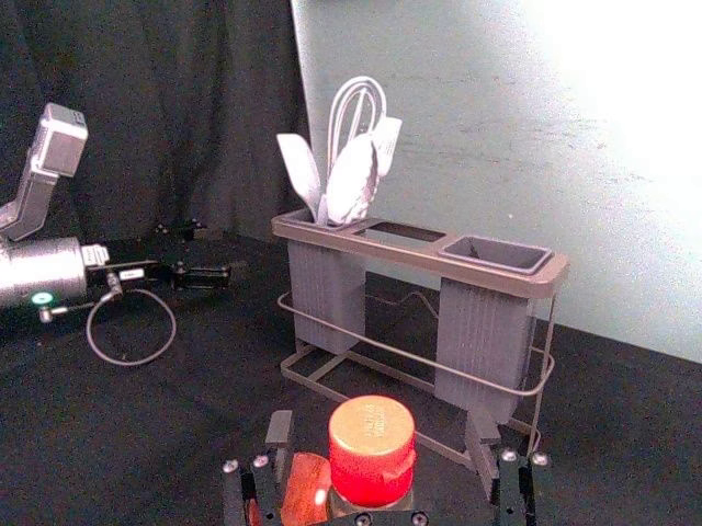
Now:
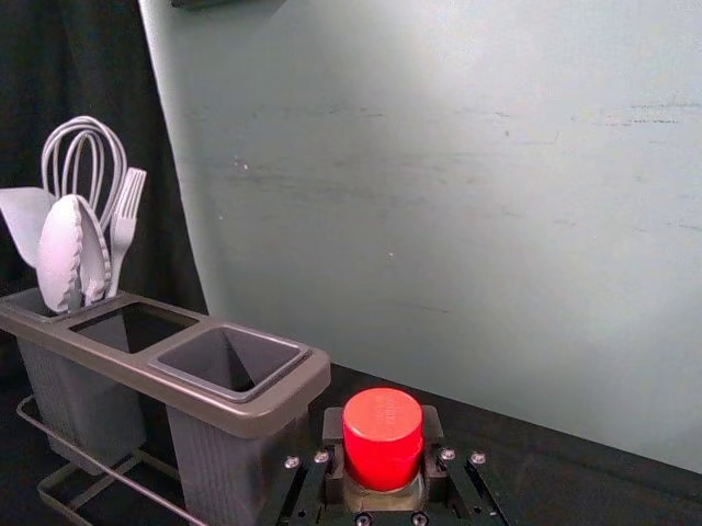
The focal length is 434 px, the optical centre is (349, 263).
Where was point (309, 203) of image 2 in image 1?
[432, 167]
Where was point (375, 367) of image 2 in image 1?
hidden
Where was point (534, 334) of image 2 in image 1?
[653, 294]
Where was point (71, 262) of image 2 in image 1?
[362, 184]
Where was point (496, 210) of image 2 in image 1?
[624, 174]
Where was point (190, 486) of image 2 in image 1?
[447, 349]
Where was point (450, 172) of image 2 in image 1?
[579, 138]
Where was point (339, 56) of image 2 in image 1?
[475, 28]
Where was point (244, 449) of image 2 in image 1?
[515, 312]
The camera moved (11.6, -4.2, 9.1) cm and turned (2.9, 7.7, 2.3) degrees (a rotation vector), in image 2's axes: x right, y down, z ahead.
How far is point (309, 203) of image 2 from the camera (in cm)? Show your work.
Match in image 1: (432, 167)
Lens distortion: small
Corrected for the turn = (432, 167) rotated by (-2.9, -7.7, -2.3) degrees = (369, 189)
Disparity in x = 369 − 309 = 60 px
Pixels from centre = 369 − 349 = 20 px
Depth = (focal length × move right − pixels from centre × move ahead) / disparity = (434 × 11.6 − 20 × 9.1) / 60 = (5034.4 − 182) / 60 = 4852.4 / 60 = 80.9 cm
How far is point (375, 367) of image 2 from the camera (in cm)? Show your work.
Match in image 1: hidden, so can't triangulate
Estimated depth ≈ 85.2 cm
